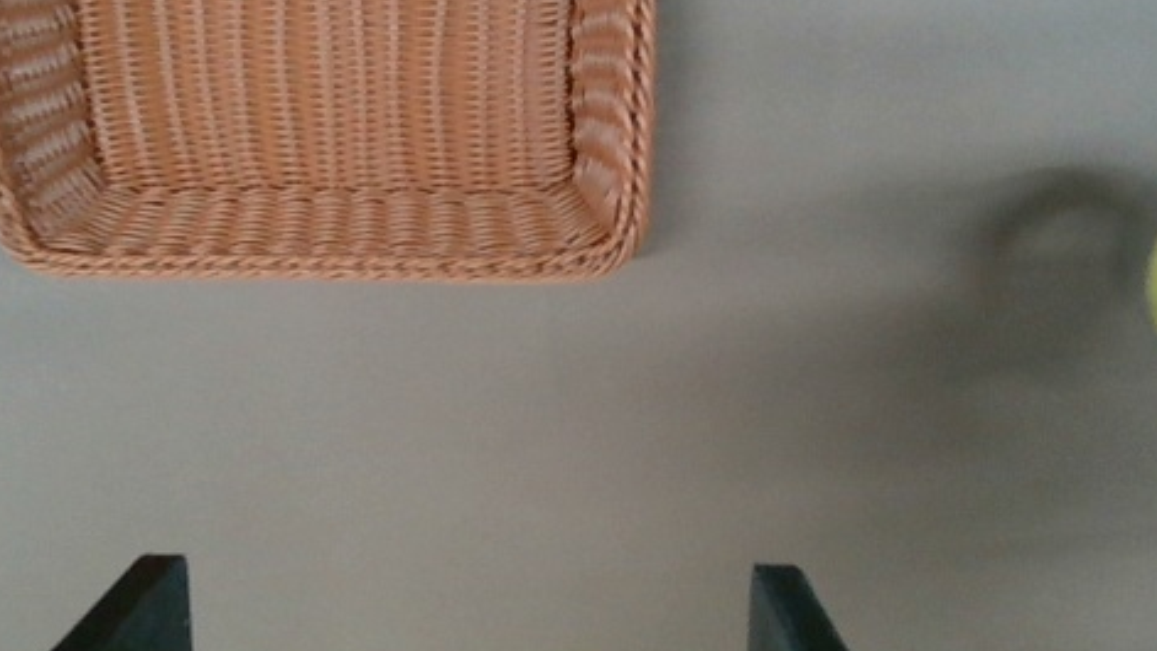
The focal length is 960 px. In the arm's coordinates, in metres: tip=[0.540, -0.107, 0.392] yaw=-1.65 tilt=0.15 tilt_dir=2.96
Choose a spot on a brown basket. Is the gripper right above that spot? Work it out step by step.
Brown basket: at (291, 23)
Spot straight below the gripper: (522, 203)
Gap right in the picture ~ -0.124 m
Gap up in the picture ~ 0.101 m
Picture right, in the arm's axes = (cos(yaw), sin(yaw)) = (cos(-1.65), sin(-1.65)) = (-0.079, -0.997)
Picture up, in the arm's axes = (-sin(yaw), cos(yaw)) = (0.997, -0.079)
Move = gap right * picture right + gap up * picture up = -0.124 * (-0.079, -0.997) + 0.101 * (0.997, -0.079) = (0.110, 0.116) m
New position = tip + move = (0.540, -0.107) + (0.110, 0.116) = (0.650, 0.009) m
Length of the move = sqrt(0.110**2 + 0.116**2) = 0.160 m
Lined up (within 0.02 m)? 0.160 >= 0.02, so no
